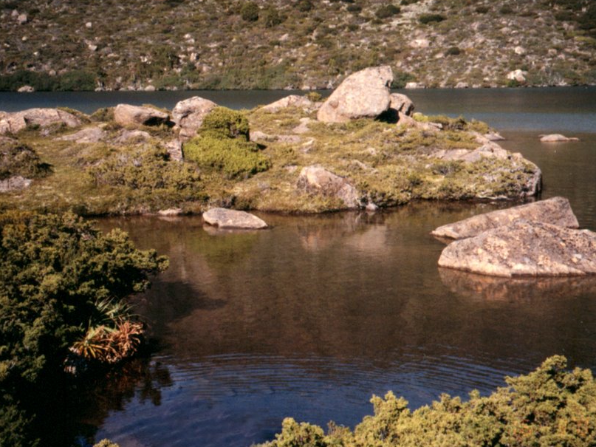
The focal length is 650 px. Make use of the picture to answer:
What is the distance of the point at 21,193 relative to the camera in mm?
43238

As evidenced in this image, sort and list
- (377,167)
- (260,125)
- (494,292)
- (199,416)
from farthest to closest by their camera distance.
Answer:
1. (260,125)
2. (377,167)
3. (494,292)
4. (199,416)

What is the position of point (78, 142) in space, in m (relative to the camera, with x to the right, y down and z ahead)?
(-18.74, -6.88, 54.86)

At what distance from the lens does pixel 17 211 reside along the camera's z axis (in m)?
23.8

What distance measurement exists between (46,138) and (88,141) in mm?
5723

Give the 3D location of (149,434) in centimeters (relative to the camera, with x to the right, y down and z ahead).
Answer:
(-378, 537, 1648)

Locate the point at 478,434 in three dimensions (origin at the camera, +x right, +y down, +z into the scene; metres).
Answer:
(3.42, 4.01, 12.61)

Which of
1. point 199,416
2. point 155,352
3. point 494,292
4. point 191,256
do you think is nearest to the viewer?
point 199,416

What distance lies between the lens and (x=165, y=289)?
27464 millimetres

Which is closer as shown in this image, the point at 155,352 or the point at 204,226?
the point at 155,352

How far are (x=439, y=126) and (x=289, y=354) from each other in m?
46.1

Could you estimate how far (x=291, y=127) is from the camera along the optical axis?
63007mm

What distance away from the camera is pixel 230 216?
38.3 meters

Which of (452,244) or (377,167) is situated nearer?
(452,244)

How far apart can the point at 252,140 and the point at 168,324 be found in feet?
113

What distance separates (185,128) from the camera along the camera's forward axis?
5940cm

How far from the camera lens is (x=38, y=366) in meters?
16.7

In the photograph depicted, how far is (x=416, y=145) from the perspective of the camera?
53982 millimetres

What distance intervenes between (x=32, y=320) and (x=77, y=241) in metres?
5.53

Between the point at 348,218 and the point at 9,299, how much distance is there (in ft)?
83.7

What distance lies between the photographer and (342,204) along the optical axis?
42.2 metres

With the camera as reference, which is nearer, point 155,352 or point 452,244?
point 155,352

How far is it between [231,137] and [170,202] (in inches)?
489
